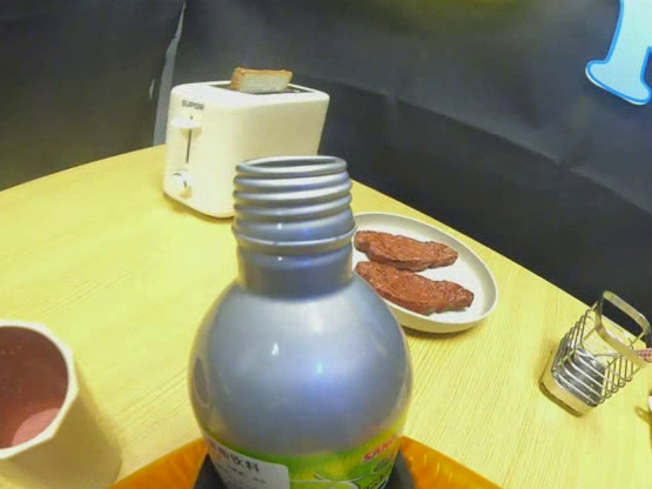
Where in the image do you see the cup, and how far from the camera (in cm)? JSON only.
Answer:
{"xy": [8, 404], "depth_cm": 14.5}

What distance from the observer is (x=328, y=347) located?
8.0cm

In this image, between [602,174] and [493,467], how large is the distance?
45.3 cm

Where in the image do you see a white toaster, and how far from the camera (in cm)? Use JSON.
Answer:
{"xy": [233, 140], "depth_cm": 38.7}

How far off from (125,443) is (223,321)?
0.576 feet

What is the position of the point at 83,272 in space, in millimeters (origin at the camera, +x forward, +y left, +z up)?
(308, 225, -23)

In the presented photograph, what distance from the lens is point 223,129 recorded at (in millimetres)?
376

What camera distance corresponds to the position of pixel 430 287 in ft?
1.156

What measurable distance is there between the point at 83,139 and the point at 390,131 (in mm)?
690

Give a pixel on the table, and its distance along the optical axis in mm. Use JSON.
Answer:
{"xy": [108, 250], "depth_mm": 345}

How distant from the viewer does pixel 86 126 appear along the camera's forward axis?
739mm

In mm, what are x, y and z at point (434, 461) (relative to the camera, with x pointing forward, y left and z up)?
(108, -39, -84)

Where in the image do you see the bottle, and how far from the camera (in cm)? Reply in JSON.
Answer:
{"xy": [300, 381], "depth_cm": 7.6}

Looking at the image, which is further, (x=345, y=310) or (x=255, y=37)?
(x=255, y=37)

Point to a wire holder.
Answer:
[593, 360]

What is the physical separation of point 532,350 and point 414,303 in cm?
13.5

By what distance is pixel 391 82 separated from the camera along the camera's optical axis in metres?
0.577

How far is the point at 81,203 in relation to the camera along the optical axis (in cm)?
41.6

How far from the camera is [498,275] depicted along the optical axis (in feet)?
1.413

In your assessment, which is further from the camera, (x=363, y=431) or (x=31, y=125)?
(x=31, y=125)

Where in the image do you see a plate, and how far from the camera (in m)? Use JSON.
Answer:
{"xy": [478, 293], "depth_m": 0.367}

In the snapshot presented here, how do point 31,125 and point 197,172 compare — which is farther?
point 31,125

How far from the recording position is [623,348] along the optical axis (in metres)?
0.231
